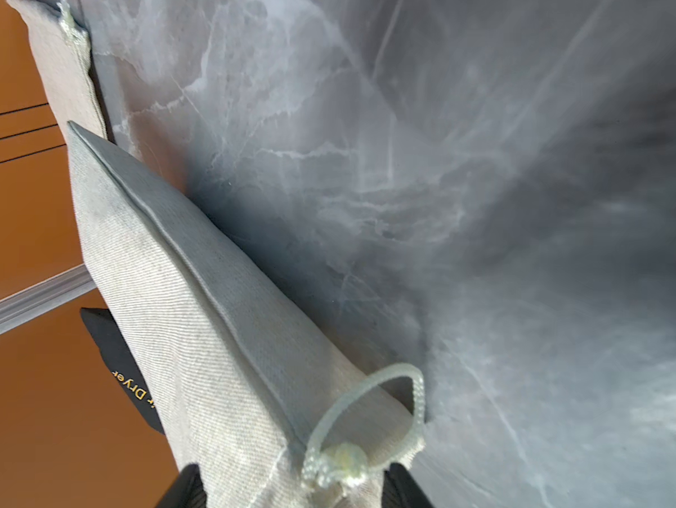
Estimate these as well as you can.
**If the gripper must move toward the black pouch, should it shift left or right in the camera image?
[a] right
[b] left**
[b]

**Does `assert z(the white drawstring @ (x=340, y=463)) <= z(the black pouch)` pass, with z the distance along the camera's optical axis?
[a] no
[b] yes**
[b]

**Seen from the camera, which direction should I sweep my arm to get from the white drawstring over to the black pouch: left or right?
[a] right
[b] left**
[b]

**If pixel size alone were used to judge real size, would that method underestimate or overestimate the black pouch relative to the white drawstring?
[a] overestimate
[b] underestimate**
[b]

